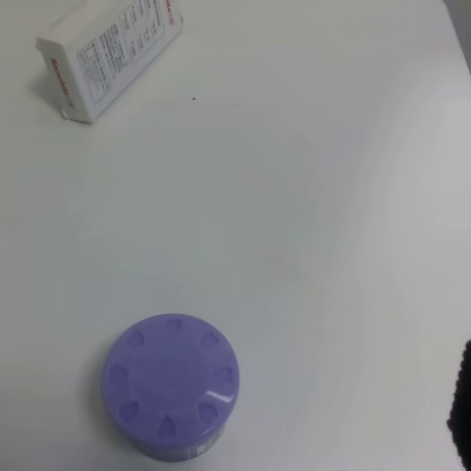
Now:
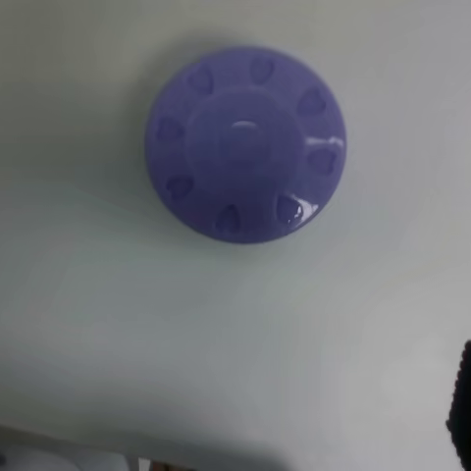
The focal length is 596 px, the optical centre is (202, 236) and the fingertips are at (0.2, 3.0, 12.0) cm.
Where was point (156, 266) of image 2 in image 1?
out of view
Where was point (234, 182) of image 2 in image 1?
[166, 398]
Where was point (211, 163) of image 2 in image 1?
[149, 388]
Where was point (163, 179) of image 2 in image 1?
[116, 409]
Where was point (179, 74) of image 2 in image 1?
[120, 337]
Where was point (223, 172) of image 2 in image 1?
[158, 393]
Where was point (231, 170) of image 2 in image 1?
[163, 390]
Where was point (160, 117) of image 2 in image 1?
[110, 366]
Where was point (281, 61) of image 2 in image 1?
[185, 319]
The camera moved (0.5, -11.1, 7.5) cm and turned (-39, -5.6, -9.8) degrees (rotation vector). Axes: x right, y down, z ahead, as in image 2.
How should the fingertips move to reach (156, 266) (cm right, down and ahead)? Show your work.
In image 1: out of view, so can't triangulate
Depth by eye ≈ 23.4 cm
Right of the camera = (x - centre x) × depth / focal length = (156 - 202) × 23.4 / 596 = -1.8 cm
Down from the camera = (y - centre y) × depth / focal length = (266 - 236) × 23.4 / 596 = 1.2 cm
Offset = (right, down, depth) - fingertips = (-1.8, 1.2, 23.4) - (0.2, 3.0, 12.0) = (-2.0, -1.8, 11.4) cm
Between the fingers? no
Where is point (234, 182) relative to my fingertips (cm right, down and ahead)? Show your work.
In image 1: (166, 398)
Lens distortion: small
With the camera's turn undone = (166, 398) rotated by (39, 5.6, 9.8) degrees = (235, -29)
Parallax in y = -29 - 182 = -211 px
Pixels from centre = -29 - 236 = -265 px
Depth = (focal length × move down - pixels from centre × move ahead) / parallax = (596 × (-11.1) - (-265) × 7.5) / (-211) = (-6615.6 - (-1987.5)) / (-211) = -4628.1 / (-211) = 21.9 cm
Right of the camera = (x - centre x) × depth / focal length = (234 - 202) × 21.9 / 596 = 1.2 cm
Down from the camera = (y - centre y) × depth / focal length = (182 - 236) × 21.9 / 596 = -2.0 cm
Offset = (right, down, depth) - fingertips = (1.2, -2.0, 21.9) - (0.2, 3.0, 12.0) = (1.0, -5.0, 9.9) cm
Between the fingers? no
